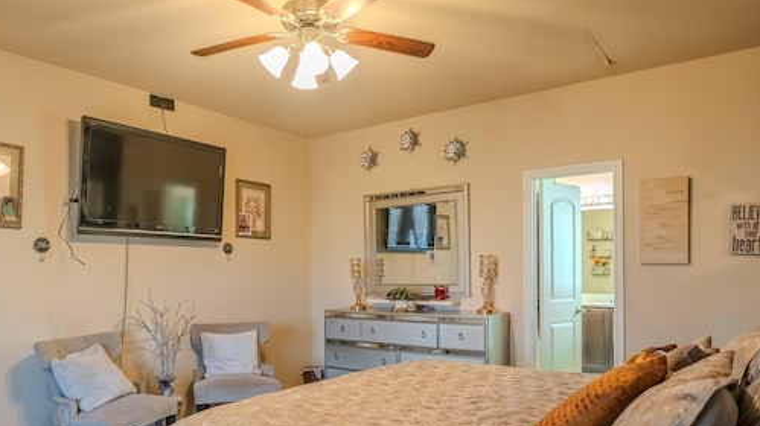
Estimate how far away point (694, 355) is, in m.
1.745
